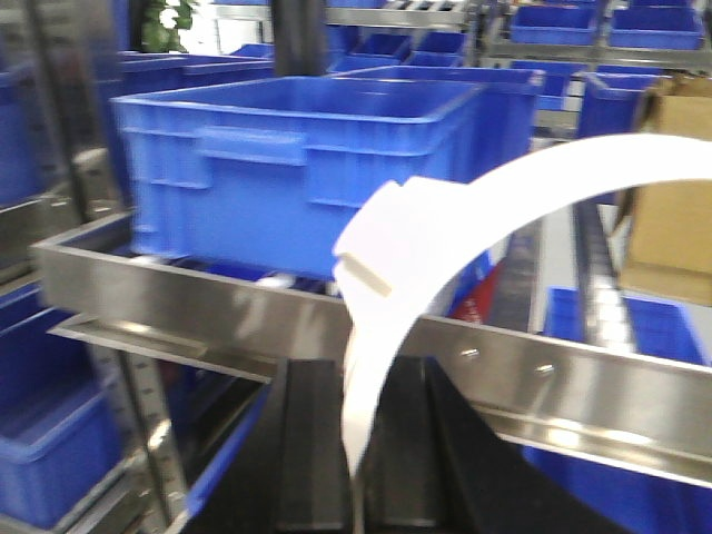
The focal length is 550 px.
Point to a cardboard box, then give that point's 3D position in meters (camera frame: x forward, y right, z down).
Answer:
(668, 189), at (0.562, 0.317, -0.060)

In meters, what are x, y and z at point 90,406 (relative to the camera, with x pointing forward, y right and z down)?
(0.950, -0.451, 0.270)

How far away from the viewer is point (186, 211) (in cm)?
56.5

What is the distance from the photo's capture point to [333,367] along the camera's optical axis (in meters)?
0.108

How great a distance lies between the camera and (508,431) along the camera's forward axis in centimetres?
45.3

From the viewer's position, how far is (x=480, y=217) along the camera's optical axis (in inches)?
3.88

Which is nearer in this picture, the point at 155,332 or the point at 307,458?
the point at 307,458

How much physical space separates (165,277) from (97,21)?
0.308m

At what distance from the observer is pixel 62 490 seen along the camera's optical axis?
89.6 centimetres

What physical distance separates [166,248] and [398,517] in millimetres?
553

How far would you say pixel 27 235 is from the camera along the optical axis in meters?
0.713

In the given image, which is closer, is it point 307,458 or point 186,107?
point 307,458

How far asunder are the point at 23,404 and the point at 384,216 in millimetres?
1122

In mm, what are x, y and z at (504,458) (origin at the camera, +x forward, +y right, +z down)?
(79, 21, 30)

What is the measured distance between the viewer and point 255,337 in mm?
521

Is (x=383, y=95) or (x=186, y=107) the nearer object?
(x=186, y=107)

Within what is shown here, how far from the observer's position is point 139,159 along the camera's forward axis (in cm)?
52.8

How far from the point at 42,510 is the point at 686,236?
983 mm
